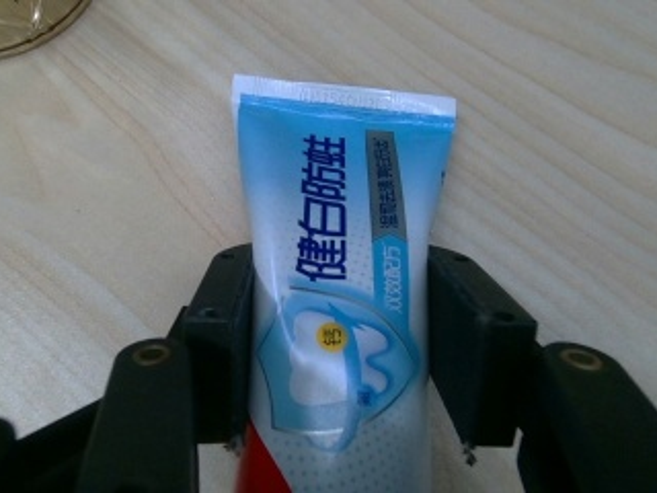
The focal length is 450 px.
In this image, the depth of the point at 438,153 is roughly 3.9in.
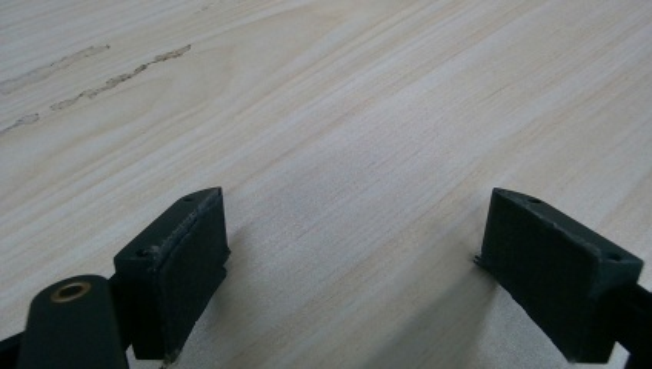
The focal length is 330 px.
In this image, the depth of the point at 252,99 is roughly 5.4in.
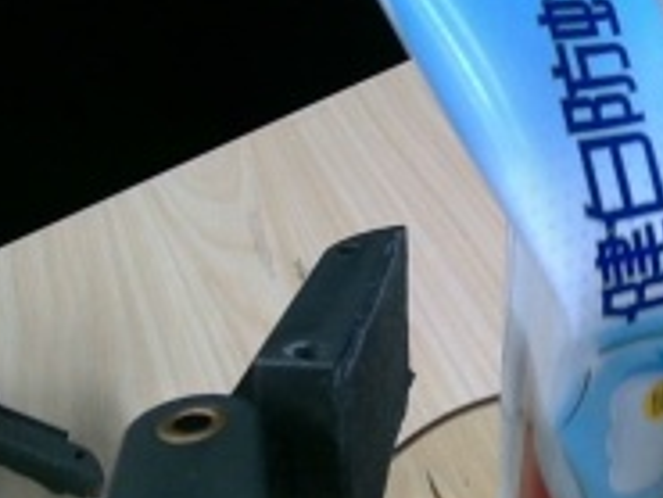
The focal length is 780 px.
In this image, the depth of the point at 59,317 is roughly 14.4in.
